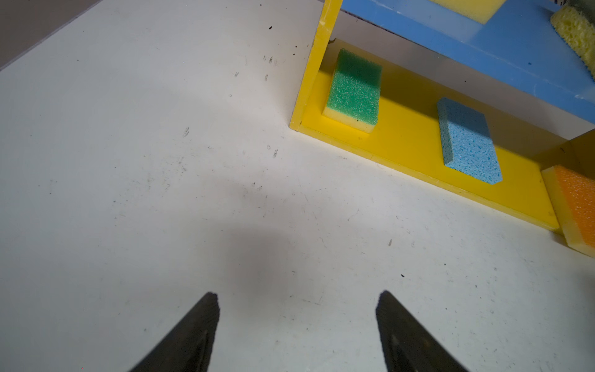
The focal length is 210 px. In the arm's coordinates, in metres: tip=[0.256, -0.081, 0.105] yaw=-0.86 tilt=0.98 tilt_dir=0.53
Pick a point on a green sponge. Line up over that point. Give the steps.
Green sponge: pixel (354, 96)
Where the gripper would land: (267, 300)
Gap right in the image ≈ 0.093 m
Gap up in the image ≈ 0.215 m
Image right, in the arm's axes = (cos(yaw), sin(yaw)) = (cos(-0.86), sin(-0.86)) = (0.652, -0.758)
Image up, in the arm's axes = (-sin(yaw), cos(yaw)) = (0.758, 0.652)
Move = gap right × image right + gap up × image up = 0.093 × (0.652, -0.758) + 0.215 × (0.758, 0.652) = (0.224, 0.070) m
Target = tip + move = (0.256, -0.081) + (0.224, 0.070) = (0.480, -0.011) m
Distance to move = √(0.224² + 0.070²) = 0.235 m
Lined up before moving (within 0.02 m)? 0.235 ≥ 0.02, so no
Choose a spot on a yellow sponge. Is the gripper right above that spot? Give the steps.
Yellow sponge: pixel (478, 14)
Where the gripper would land: (267, 300)
Gap right in the image ≈ 0.131 m
Gap up in the image ≈ 0.181 m
Image right, in the arm's axes = (cos(yaw), sin(yaw)) = (cos(-0.86), sin(-0.86)) = (0.652, -0.758)
Image up, in the arm's axes = (-sin(yaw), cos(yaw)) = (0.758, 0.652)
Move = gap right × image right + gap up × image up = 0.131 × (0.652, -0.758) + 0.181 × (0.758, 0.652) = (0.223, 0.019) m
Target = tip + move = (0.256, -0.081) + (0.223, 0.019) = (0.479, -0.062) m
Distance to move = √(0.223² + 0.019²) = 0.224 m
Lined up (within 0.02 m)? 0.224 ≥ 0.02, so no
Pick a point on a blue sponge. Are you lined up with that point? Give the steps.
Blue sponge: pixel (468, 145)
Where the gripper would land: (267, 300)
Gap right in the image ≈ 0.263 m
Gap up in the image ≈ 0.176 m
Image right, in the arm's axes = (cos(yaw), sin(yaw)) = (cos(-0.86), sin(-0.86)) = (0.652, -0.758)
Image up, in the arm's axes = (-sin(yaw), cos(yaw)) = (0.758, 0.652)
Move = gap right × image right + gap up × image up = 0.263 × (0.652, -0.758) + 0.176 × (0.758, 0.652) = (0.305, -0.085) m
Target = tip + move = (0.256, -0.081) + (0.305, -0.085) = (0.561, -0.166) m
Distance to move = √(0.305² + (-0.085)²) = 0.317 m
Lined up (within 0.02 m)? 0.317 ≥ 0.02, so no
